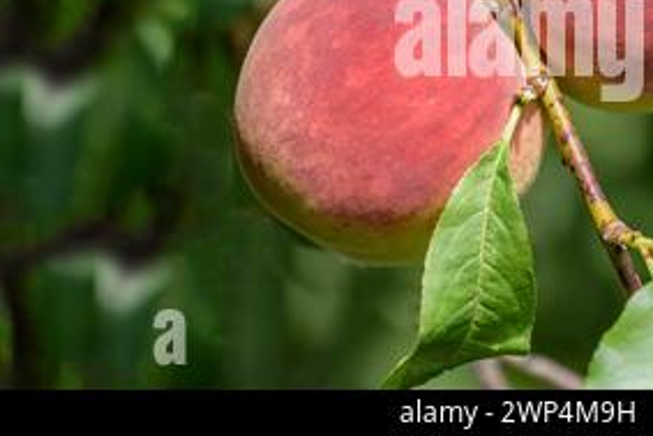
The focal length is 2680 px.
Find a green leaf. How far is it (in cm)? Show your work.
Location: (474, 277)
Edges: (451, 367), (508, 141)
Apparent size = √((508 - 451)² + (367 - 141)²) = 233 px
Actual size ≈ 5.0 cm
Depth = focal length × actual size / apparent size = 2680 × 5.0 / 233 = 57.5 cm
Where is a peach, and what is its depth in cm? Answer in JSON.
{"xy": [370, 107], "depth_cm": 58.0}
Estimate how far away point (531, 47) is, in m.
0.602
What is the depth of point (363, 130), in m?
0.580
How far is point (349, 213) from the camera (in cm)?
58.6
